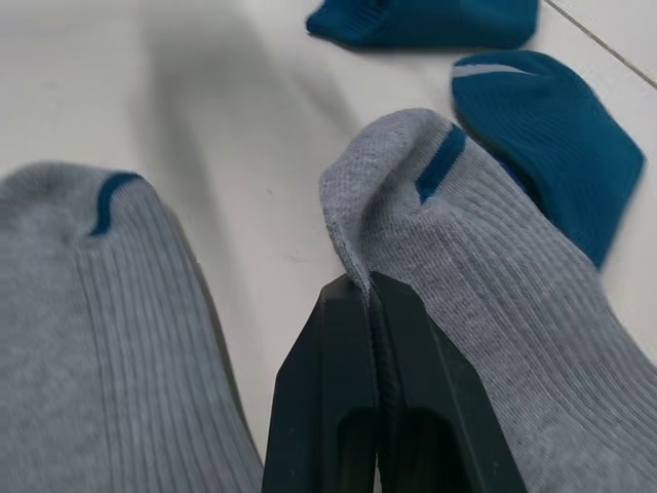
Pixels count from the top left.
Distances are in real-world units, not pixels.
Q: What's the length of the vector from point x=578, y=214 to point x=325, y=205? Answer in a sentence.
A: The distance from point x=578, y=214 to point x=325, y=205 is 9.4 centimeters.
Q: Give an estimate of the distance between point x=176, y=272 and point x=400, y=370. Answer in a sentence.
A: The Euclidean distance from point x=176, y=272 to point x=400, y=370 measures 8.3 centimeters.
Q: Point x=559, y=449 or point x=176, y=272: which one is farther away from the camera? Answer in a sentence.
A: Of the two, point x=559, y=449 and point x=176, y=272, the farther is point x=176, y=272.
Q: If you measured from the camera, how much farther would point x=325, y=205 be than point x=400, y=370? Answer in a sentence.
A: The depth gap between point x=400, y=370 and the farther point x=325, y=205 is 3.3 centimeters.
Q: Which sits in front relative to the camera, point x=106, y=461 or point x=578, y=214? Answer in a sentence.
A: Between point x=106, y=461 and point x=578, y=214, the one that comes first in depth is point x=106, y=461.
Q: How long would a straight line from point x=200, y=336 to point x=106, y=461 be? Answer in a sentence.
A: The distance separating point x=200, y=336 and point x=106, y=461 is roughly 3.5 centimeters.
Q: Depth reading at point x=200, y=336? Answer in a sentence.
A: The camera is separated from point x=200, y=336 by 11.2 centimeters.
